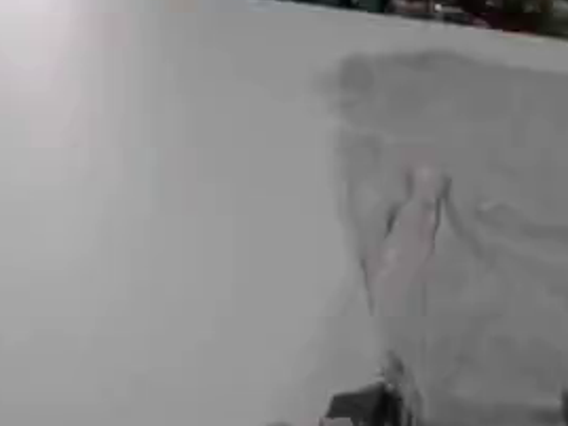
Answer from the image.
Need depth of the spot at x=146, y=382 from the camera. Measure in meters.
0.236 m
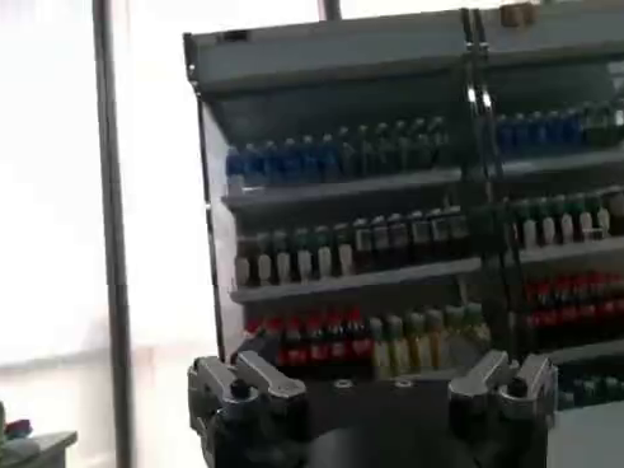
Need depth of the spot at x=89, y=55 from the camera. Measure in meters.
2.266 m
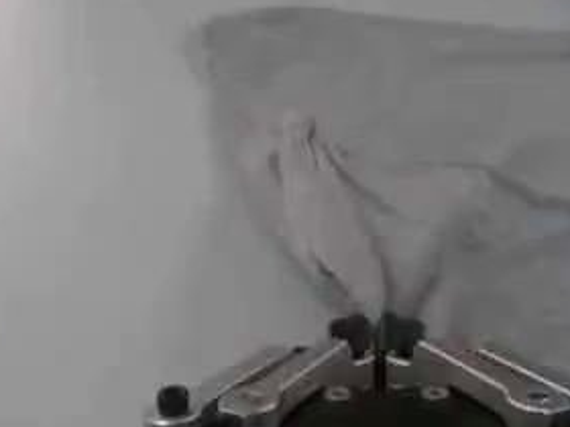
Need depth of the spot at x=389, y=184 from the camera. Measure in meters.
0.330 m
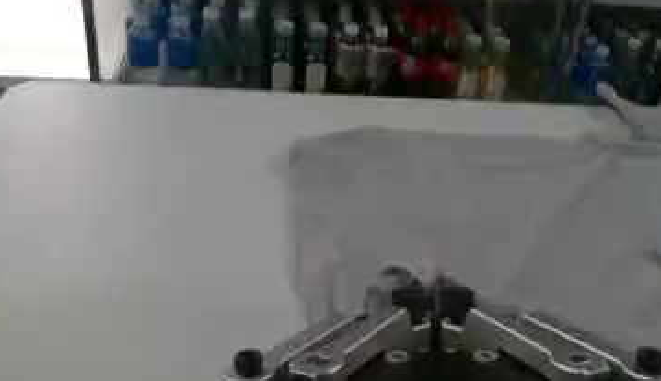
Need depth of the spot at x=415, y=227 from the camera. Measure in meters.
0.430 m
